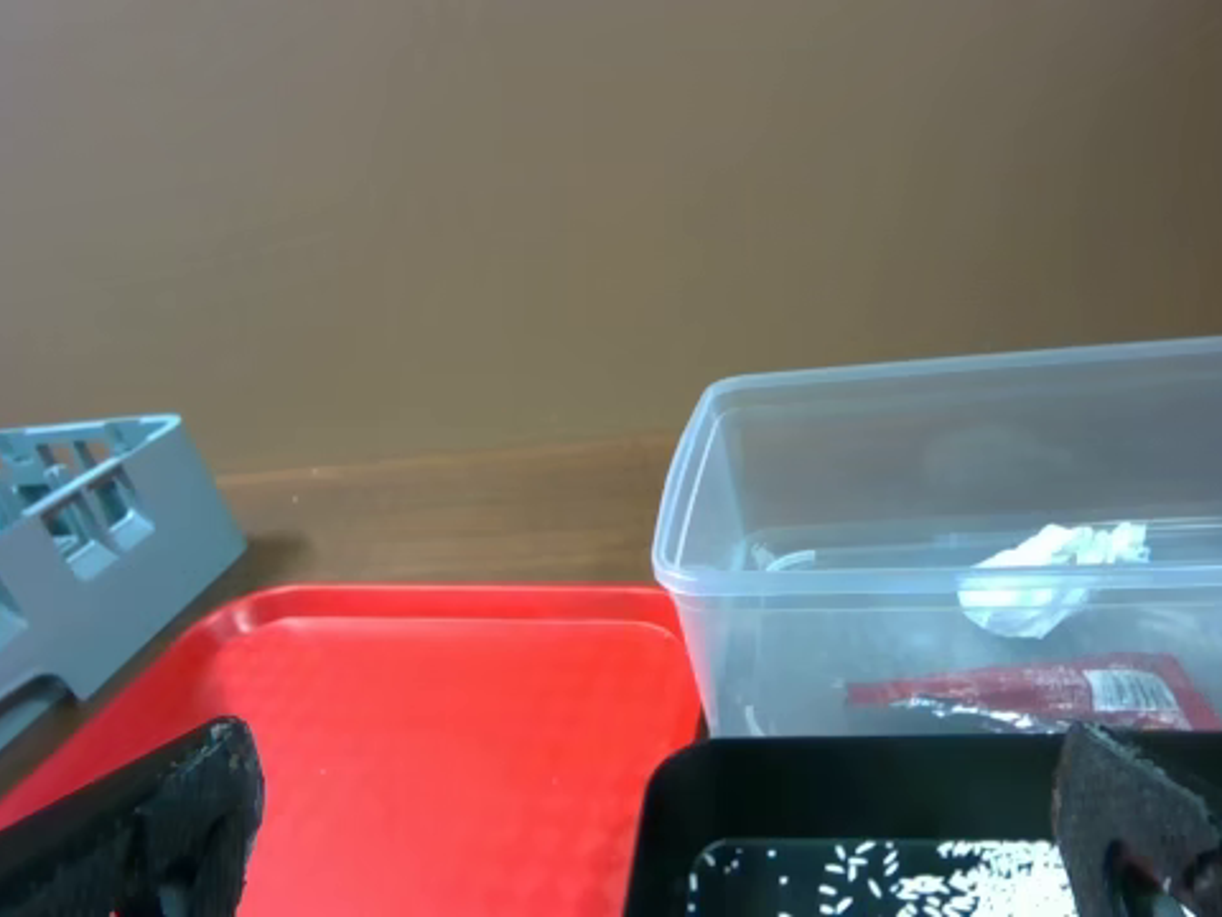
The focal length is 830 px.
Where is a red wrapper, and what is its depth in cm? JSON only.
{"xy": [1126, 689], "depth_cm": 26.4}
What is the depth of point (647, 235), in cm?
58.0
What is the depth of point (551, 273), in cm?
60.1
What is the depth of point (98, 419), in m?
0.701
